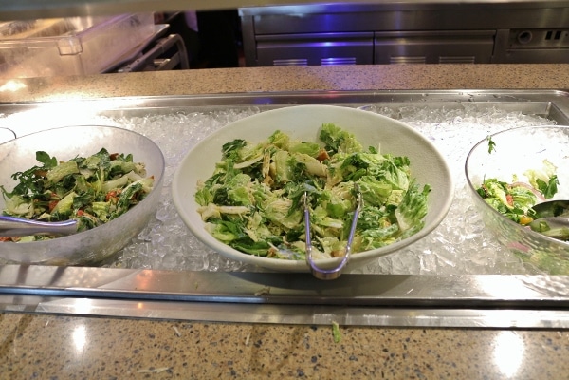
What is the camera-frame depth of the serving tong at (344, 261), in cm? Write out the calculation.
Opposite edges: (356, 184), (316, 278)
True size across the view ≈ 14.0 cm
Size in pixels = √((356 - 316)² + (278 - 184)²) = 102 px
Focal length ≈ 430 px
Depth = focal length · true size / size in pixels = 430 · 14.0 / 102 = 59.0 cm
